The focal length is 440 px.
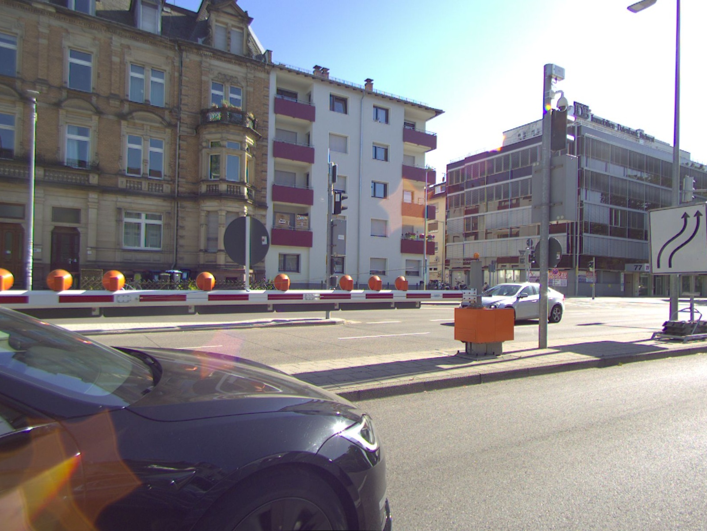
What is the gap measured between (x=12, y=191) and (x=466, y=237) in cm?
4786

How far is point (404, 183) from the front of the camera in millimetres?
35613

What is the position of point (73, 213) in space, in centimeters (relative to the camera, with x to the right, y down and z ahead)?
(-1497, -270, 2258)

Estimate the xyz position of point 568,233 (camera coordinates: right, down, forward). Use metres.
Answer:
(22.10, -3.17, 45.91)

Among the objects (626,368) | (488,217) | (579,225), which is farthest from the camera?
(488,217)

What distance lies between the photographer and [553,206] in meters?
8.66

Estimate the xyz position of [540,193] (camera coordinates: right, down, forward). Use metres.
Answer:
(3.65, -1.36, 8.74)

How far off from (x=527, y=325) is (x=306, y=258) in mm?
18387

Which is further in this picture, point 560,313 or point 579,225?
point 579,225

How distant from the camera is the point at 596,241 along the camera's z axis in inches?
1859

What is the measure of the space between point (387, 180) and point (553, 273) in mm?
24587

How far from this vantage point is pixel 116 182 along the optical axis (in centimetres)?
2337

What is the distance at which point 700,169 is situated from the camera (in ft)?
198

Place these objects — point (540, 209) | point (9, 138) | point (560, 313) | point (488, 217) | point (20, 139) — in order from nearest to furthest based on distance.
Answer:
point (540, 209) → point (560, 313) → point (20, 139) → point (9, 138) → point (488, 217)

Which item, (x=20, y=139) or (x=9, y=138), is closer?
(x=20, y=139)

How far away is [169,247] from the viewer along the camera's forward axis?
24798mm

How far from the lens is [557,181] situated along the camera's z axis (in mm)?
8603

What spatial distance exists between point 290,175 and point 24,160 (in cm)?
1522

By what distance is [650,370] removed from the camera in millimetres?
7120

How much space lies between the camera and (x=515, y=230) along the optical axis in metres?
51.1

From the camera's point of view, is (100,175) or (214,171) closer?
(100,175)

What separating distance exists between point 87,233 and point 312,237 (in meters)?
13.4

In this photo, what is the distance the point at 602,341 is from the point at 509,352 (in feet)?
9.11
